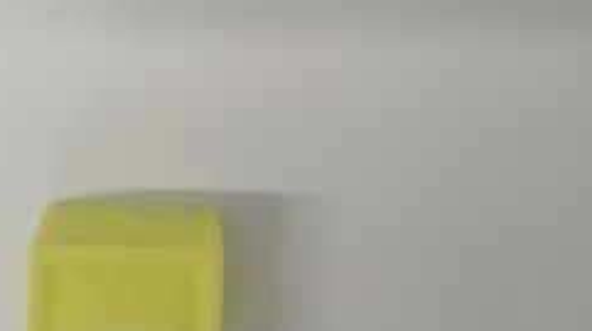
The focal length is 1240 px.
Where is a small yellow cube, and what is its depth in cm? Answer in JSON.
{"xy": [126, 278], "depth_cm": 34.1}
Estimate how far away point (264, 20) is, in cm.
37.2
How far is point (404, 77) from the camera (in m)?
0.376
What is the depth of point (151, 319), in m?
0.343
